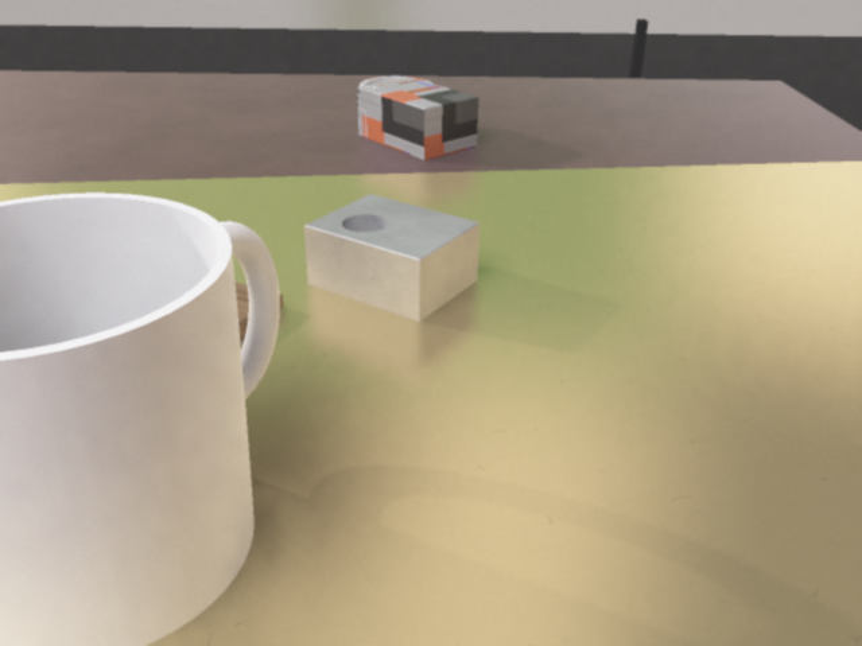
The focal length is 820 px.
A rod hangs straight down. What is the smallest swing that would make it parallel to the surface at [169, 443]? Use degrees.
2
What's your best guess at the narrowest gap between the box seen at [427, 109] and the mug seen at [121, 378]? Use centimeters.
29
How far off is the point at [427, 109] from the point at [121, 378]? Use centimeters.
39
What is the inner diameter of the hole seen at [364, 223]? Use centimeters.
2
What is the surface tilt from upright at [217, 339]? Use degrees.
1
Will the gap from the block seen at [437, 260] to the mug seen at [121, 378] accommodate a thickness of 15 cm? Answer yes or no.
No.
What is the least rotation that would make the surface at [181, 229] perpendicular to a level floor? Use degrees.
1
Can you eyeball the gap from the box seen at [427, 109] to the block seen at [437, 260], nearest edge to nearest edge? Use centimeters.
14
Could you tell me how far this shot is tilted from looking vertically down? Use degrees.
60
